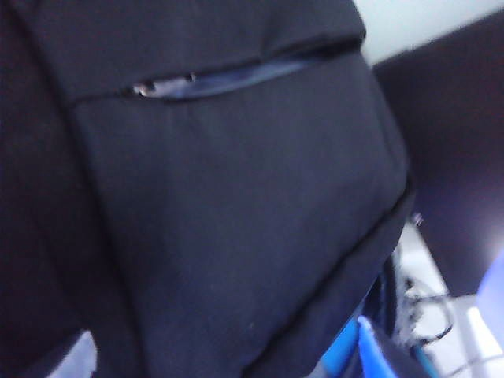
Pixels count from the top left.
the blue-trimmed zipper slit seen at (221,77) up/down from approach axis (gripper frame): Up: 1.8 inches
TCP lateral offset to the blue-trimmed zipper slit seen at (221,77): Left: 0.3 inches
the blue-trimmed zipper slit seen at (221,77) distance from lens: 6.4 inches
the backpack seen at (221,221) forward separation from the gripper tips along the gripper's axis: 2.2 inches
